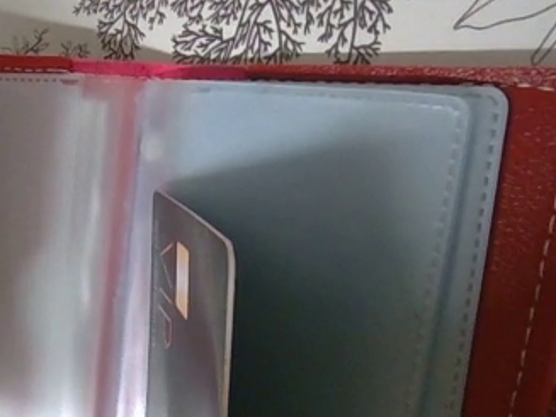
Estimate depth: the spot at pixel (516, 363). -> About 9.2 centimeters
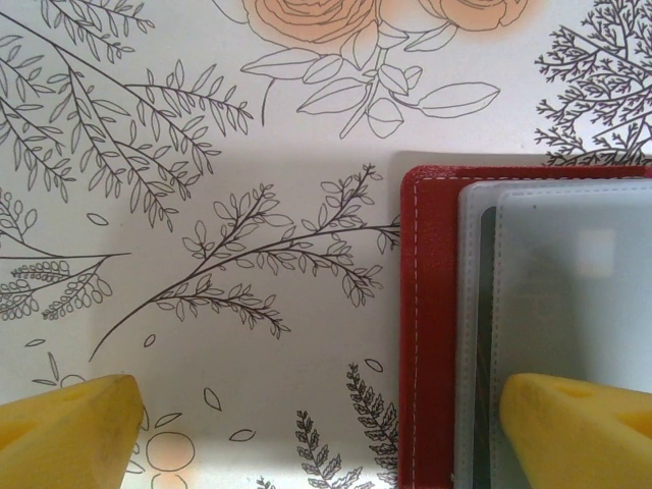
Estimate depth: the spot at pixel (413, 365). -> About 9.8 centimeters
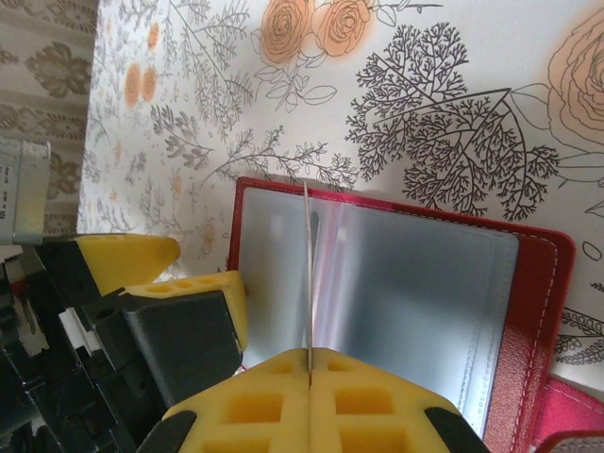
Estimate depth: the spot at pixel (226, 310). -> About 15.5 centimeters
